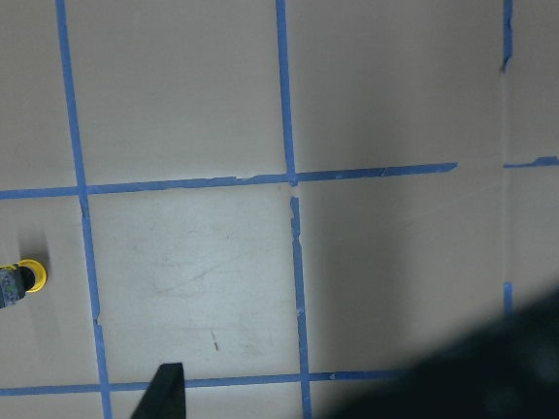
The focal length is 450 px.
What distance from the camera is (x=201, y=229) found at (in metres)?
0.52

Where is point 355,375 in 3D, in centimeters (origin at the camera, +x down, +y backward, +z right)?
(19.9, -53.8, 9.1)

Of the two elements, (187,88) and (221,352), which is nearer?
(187,88)

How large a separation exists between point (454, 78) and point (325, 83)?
142mm

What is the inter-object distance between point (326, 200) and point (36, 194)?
0.33m

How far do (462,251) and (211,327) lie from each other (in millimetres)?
306

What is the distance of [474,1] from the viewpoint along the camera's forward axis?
19.09 inches

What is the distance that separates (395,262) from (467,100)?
19.8 centimetres

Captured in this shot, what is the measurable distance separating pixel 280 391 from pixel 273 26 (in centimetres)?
42.3

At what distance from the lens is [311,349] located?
21.08 inches

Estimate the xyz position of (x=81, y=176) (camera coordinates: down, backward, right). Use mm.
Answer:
(-38, -517, -227)

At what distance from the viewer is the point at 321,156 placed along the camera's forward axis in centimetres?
50.8

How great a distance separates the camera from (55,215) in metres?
0.52

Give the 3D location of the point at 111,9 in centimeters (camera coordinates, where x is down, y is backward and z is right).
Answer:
(-22.0, -49.4, -18.5)

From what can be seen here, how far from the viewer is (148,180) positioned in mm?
516

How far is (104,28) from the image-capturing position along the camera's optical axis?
1.630 ft

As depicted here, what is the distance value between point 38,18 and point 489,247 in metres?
0.57

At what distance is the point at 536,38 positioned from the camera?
19.21 inches

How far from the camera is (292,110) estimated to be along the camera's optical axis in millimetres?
503
